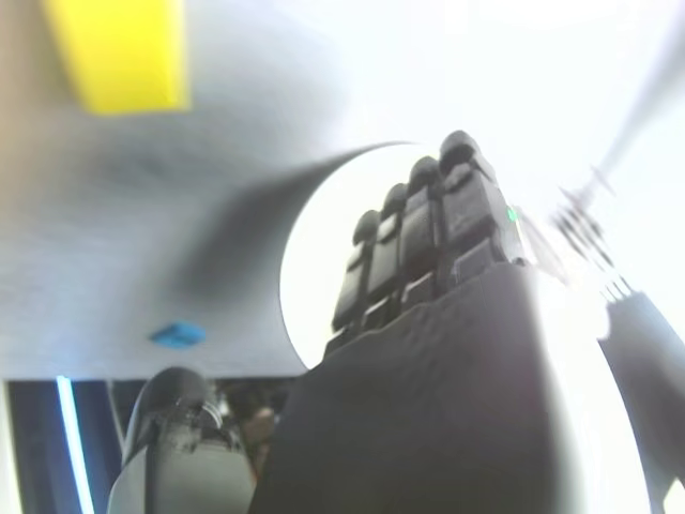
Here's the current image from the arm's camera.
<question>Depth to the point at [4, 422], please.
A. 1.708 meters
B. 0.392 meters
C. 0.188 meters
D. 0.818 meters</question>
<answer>B</answer>
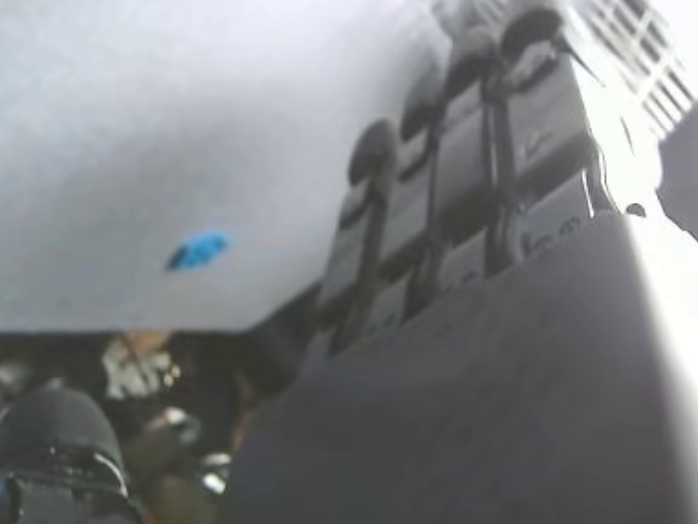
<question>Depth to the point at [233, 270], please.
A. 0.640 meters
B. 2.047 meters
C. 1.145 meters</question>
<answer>A</answer>
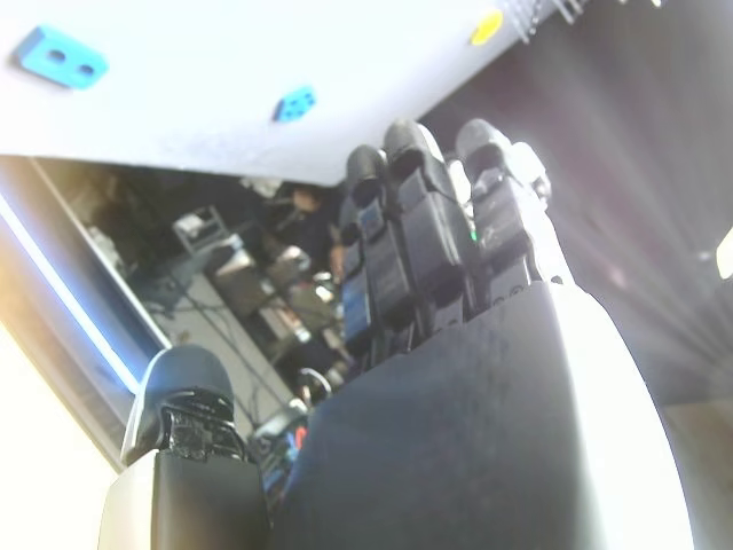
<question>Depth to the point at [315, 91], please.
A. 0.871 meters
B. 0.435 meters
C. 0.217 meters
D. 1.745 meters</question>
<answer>B</answer>
